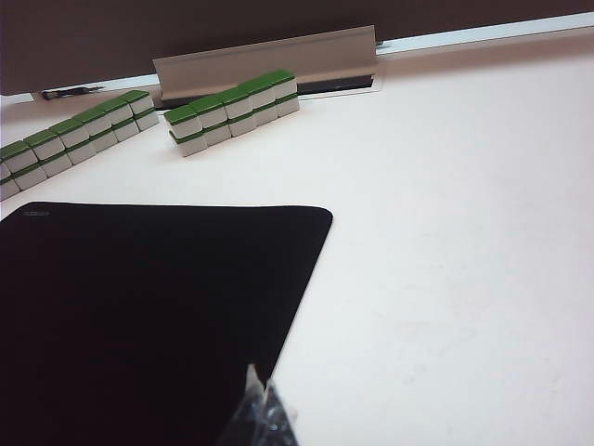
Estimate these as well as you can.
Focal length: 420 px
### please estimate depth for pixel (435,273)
27.4cm

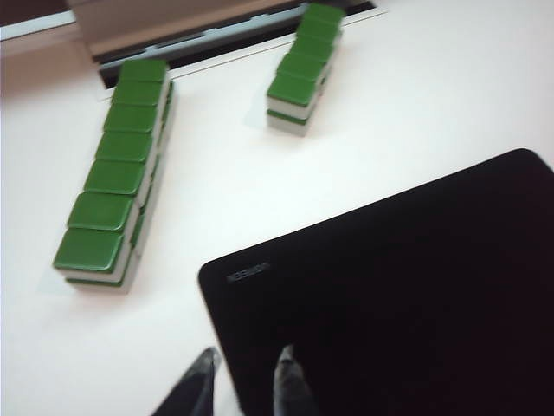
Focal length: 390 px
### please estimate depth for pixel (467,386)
28.5cm

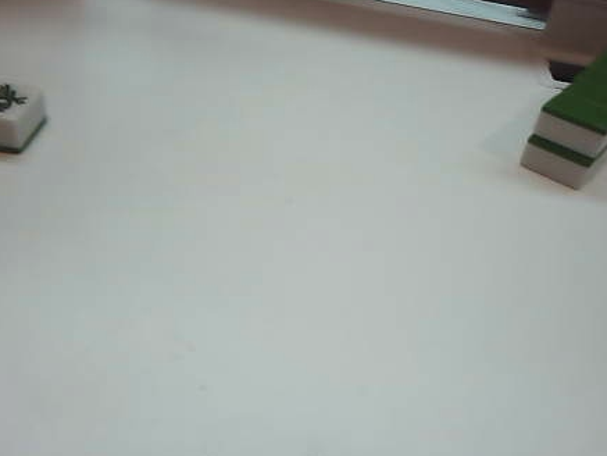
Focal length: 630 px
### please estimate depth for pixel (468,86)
52.9cm

